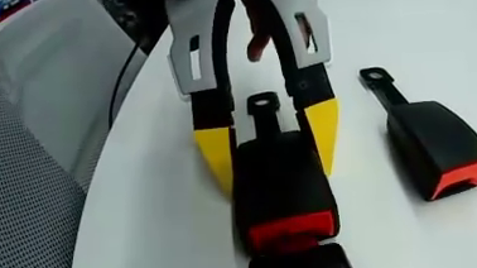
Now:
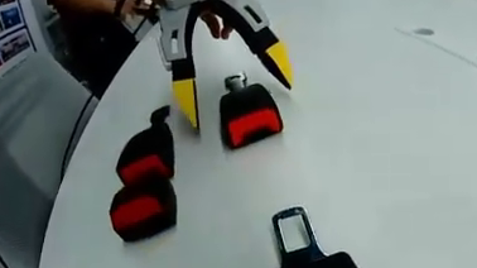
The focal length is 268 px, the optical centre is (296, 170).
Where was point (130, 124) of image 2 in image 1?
hidden
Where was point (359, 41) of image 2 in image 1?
out of view
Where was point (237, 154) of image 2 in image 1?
[425, 202]
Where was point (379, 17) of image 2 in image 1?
out of view
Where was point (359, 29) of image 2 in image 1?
out of view
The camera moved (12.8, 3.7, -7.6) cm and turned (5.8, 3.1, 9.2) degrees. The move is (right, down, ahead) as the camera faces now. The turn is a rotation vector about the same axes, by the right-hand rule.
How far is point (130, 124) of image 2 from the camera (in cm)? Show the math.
Same point in image 1: hidden, so can't triangulate
Depth ≈ 32.8 cm
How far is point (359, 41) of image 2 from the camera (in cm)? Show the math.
Same point in image 1: out of view, so can't triangulate
Depth ≈ 39.2 cm
